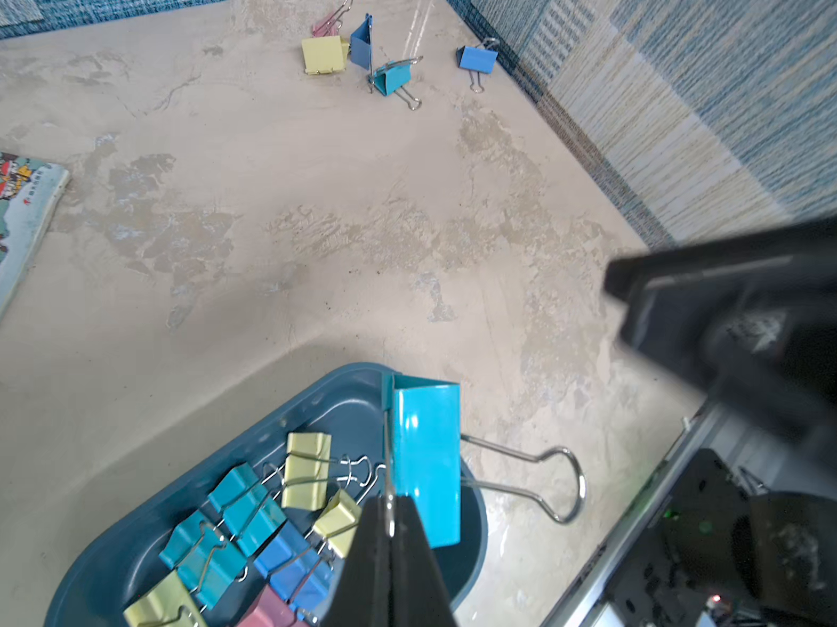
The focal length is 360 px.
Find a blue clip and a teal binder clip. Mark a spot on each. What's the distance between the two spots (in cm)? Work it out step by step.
Blue clip: at (208, 560), depth ≈ 23.7 cm
Teal binder clip: at (389, 78), depth ≈ 43.4 cm
Offset in the image plane ≈ 43.4 cm
Depth offset = 43.4 − 23.7 = 19.7 cm
Straight-line distance = √(offset in the image plane² + depth offset²) = √(43.4² + 19.7²) = 47.7 cm
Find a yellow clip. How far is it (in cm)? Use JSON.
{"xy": [165, 616], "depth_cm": 22.1}
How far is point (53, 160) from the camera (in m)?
0.319
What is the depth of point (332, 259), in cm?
35.7
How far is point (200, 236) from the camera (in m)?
0.331
